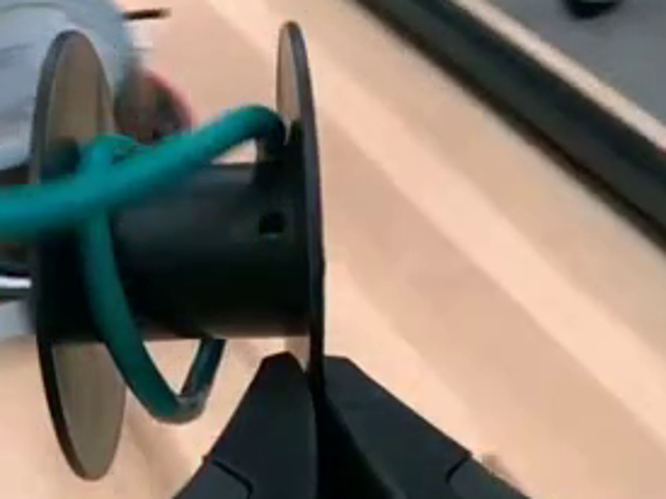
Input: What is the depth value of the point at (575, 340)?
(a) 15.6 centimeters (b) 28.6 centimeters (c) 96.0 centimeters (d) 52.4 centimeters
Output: b
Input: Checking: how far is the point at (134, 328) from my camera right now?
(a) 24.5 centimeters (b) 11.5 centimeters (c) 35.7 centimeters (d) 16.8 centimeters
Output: b
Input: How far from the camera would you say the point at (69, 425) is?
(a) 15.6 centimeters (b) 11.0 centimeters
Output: b
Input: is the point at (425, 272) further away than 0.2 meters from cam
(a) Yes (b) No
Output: a
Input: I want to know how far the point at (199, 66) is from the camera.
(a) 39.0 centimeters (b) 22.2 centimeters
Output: a
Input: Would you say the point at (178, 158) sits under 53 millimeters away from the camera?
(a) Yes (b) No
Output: b
